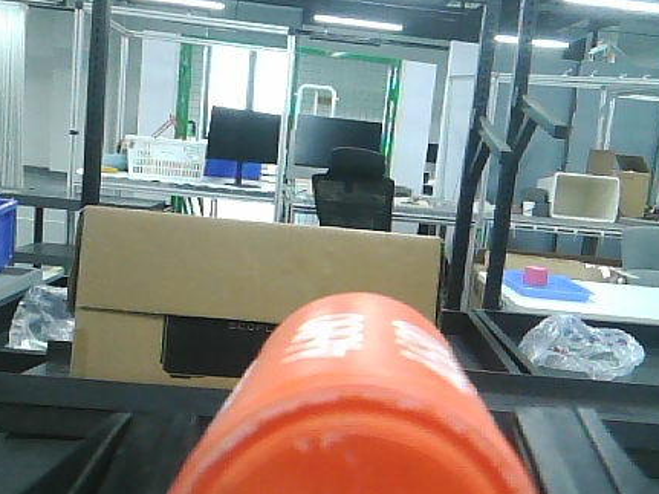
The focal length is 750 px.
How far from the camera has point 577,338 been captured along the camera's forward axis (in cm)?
170.1

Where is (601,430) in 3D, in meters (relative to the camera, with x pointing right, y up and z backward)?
(0.036, -0.024, -0.099)

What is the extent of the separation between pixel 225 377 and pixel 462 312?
1009 mm

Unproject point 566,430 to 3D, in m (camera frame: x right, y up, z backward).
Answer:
(0.030, -0.024, -0.098)

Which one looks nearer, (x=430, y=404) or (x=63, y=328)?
(x=430, y=404)

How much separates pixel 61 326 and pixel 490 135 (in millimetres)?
1016

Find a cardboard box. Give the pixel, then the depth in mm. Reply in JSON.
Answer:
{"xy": [251, 271], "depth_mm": 960}

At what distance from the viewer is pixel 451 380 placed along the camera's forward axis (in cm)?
9.4

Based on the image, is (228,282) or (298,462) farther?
(228,282)

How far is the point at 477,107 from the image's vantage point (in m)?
1.88

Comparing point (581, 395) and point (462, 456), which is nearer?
point (462, 456)

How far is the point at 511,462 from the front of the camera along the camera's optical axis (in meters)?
0.08

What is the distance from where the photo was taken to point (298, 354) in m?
0.10

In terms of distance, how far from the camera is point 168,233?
0.94 meters

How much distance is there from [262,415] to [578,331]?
1.73 meters

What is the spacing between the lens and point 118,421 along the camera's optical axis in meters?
0.10

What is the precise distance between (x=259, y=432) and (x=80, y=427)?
3.084 ft

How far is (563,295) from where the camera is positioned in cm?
222.4
